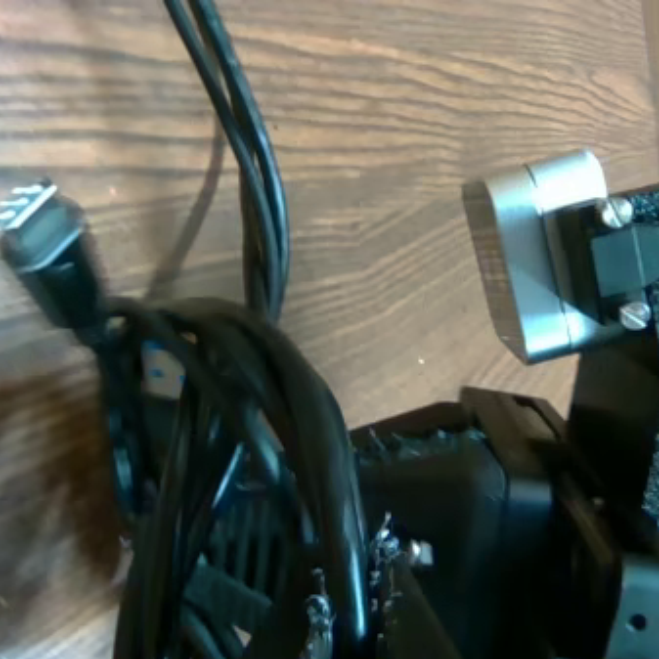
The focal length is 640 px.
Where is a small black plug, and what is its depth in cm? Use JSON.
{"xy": [75, 300], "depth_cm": 14.4}
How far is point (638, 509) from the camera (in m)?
0.13
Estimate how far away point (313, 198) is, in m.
0.24
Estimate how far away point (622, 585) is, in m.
0.11
